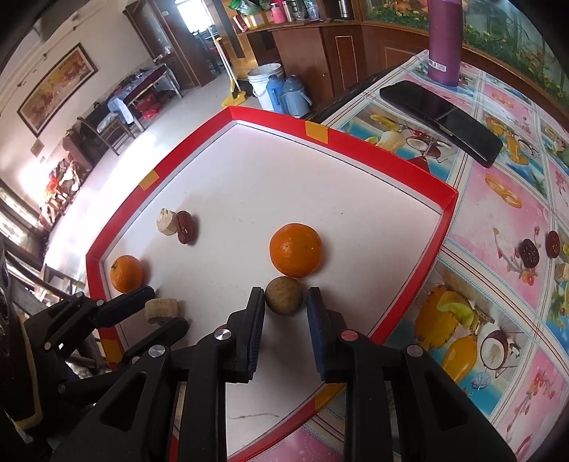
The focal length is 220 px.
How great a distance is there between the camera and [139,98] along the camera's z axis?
8.135ft

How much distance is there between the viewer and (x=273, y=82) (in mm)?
1277

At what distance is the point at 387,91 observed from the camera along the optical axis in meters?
0.214

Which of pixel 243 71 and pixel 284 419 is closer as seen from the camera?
pixel 284 419

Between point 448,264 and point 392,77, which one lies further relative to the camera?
point 392,77

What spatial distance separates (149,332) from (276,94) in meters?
1.629

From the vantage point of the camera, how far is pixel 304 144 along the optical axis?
0.633 ft

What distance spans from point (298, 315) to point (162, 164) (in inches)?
8.50

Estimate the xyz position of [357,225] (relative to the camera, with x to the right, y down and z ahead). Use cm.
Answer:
(5.1, -0.8, 14.4)

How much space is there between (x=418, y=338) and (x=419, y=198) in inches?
3.88

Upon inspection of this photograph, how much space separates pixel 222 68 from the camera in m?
2.795

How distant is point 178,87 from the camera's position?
2.654 meters

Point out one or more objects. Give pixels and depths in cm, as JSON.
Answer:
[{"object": "black phone", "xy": [441, 121], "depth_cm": 17.4}, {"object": "red-rimmed white tray", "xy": [446, 213], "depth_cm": 11.1}, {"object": "brown round fruit", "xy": [285, 300], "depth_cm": 11.4}]

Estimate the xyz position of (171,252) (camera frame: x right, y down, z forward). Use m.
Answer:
(-0.098, 0.013, 0.175)

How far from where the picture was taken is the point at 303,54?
104.4 centimetres

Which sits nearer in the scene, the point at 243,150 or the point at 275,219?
the point at 275,219

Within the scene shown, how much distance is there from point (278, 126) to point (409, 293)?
0.188 m

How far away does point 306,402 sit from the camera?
100 mm
